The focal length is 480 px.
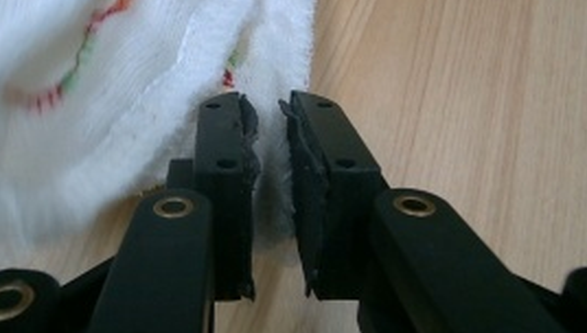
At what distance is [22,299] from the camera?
2.18 inches

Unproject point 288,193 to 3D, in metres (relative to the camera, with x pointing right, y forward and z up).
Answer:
(-0.001, 0.102, -0.006)

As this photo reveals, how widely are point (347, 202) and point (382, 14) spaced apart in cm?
9.5

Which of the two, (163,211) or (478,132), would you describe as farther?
(478,132)

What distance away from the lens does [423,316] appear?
2.30 inches

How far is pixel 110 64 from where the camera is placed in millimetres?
93

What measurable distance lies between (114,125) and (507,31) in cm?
12.4

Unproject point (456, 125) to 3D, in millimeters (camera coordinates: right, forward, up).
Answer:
(46, 142, 12)

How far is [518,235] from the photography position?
132 millimetres

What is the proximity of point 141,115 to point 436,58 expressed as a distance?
0.09 m

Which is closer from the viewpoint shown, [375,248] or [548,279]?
[375,248]

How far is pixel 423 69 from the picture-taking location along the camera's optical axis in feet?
0.48

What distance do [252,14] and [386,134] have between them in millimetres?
50

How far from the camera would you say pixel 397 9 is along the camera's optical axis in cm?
15.5

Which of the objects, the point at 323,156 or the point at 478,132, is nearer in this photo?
the point at 323,156

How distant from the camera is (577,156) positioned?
5.61 inches

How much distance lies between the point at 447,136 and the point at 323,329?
6.4 cm

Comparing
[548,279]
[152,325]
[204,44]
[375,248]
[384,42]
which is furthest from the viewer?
[384,42]

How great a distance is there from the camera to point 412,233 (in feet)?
0.22

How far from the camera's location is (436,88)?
14.6 cm

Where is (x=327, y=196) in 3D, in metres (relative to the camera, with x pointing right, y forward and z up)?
(0.005, 0.078, -0.005)

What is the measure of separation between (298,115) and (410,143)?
5.1 cm

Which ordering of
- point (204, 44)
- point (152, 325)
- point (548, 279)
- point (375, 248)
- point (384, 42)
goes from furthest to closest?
point (384, 42) → point (548, 279) → point (204, 44) → point (375, 248) → point (152, 325)
